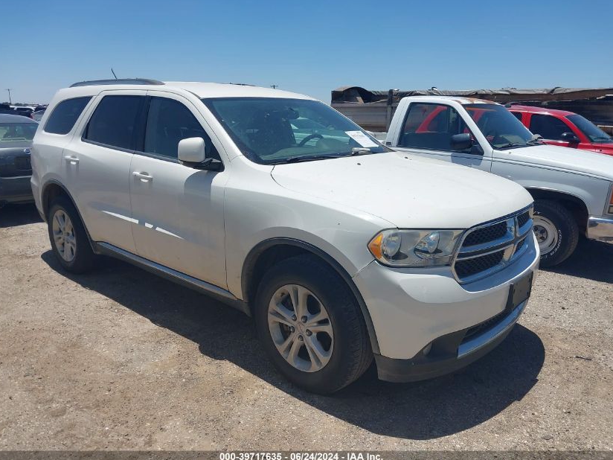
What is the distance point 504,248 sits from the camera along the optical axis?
308 cm

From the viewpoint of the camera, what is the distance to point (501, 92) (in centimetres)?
1219

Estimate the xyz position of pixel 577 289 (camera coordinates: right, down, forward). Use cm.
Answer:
(271, 60, 506)

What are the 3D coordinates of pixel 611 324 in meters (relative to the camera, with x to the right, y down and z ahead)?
(2.57, 0.79, 4.27)

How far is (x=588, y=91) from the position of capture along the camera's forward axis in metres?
11.1

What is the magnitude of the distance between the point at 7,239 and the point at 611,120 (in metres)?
11.7

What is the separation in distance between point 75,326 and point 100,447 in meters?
1.67

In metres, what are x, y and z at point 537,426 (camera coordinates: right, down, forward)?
(1.33, 1.12, 2.90)

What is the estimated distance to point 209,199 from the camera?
11.4 feet

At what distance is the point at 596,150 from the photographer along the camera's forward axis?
7598 millimetres

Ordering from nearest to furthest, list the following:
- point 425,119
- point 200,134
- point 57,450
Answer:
point 57,450 < point 200,134 < point 425,119

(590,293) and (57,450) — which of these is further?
(590,293)

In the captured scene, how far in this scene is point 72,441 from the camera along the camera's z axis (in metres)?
2.76

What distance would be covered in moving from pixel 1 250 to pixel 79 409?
4.12m

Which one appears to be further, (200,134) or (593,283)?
(593,283)

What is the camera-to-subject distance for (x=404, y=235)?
2.68m

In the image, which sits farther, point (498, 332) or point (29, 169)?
point (29, 169)

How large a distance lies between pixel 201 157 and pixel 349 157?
113cm

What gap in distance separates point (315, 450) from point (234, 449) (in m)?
0.43

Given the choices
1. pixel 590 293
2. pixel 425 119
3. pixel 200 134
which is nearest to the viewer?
pixel 200 134

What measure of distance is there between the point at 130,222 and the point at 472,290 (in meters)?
2.76

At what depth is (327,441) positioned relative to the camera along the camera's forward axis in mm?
2751

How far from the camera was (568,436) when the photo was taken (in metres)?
2.82
